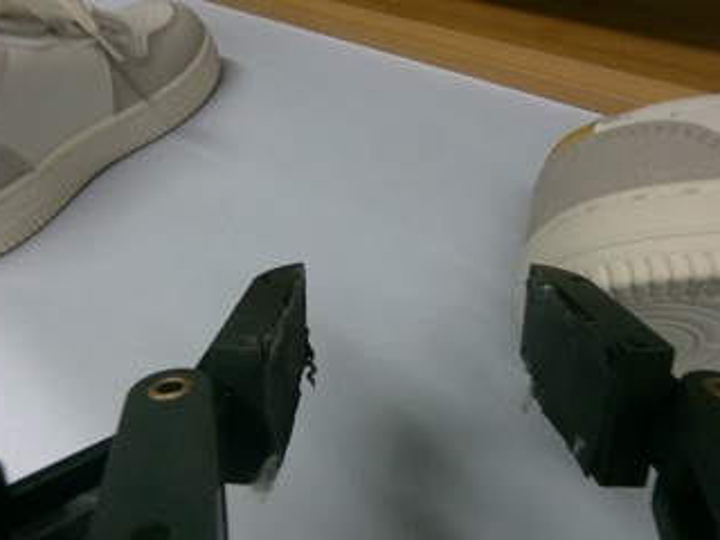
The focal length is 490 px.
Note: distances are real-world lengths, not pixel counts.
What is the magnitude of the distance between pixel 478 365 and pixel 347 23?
212mm

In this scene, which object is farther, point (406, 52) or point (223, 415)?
point (406, 52)

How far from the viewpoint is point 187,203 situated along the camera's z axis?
0.657 ft

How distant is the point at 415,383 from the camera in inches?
5.48

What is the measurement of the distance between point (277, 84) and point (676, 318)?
21.5 centimetres

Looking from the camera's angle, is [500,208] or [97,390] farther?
[500,208]

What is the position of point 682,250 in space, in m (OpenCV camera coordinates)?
(0.060, -0.004, 0.089)

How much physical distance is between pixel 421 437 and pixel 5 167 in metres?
0.173

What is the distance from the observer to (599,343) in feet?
0.225

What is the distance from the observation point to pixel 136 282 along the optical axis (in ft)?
0.578

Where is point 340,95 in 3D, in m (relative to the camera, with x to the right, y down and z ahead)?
(-0.009, -0.085, 0.238)

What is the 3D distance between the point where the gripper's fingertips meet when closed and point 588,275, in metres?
0.038

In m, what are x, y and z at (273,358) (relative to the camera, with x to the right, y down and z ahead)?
(-0.013, 0.013, 0.073)

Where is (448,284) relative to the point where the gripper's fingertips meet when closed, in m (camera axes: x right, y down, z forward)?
(0.017, -0.002, 0.048)

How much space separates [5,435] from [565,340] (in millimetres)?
156

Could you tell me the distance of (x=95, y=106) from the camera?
197mm

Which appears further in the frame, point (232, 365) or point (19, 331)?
point (19, 331)

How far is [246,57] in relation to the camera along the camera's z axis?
27.3 centimetres

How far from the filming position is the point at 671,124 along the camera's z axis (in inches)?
4.26

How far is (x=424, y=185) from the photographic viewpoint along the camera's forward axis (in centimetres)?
19.1

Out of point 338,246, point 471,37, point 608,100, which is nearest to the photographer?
point 338,246

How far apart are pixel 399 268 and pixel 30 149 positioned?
0.470ft

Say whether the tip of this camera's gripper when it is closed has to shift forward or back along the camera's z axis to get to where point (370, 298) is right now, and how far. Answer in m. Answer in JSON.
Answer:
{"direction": "forward", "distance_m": 0.048}

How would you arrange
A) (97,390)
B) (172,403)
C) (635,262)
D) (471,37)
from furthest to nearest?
(471,37)
(97,390)
(635,262)
(172,403)

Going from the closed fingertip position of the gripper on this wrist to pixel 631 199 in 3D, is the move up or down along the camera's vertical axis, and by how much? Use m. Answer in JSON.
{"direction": "up", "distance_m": 0.021}

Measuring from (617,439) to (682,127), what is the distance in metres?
0.076

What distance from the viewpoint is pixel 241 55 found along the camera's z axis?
10.82 inches
